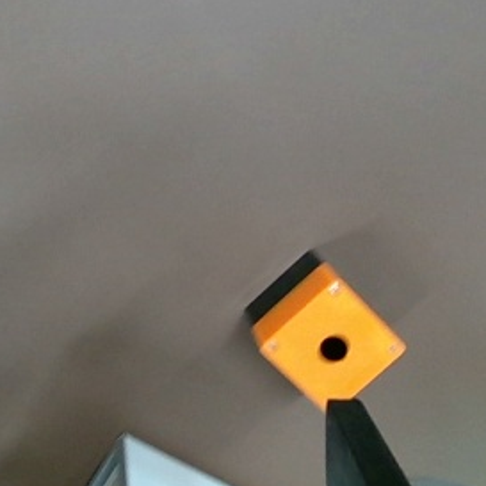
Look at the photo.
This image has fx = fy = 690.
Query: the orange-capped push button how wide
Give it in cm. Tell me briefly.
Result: Width-wise, the orange-capped push button comes in at 9.6 centimetres.
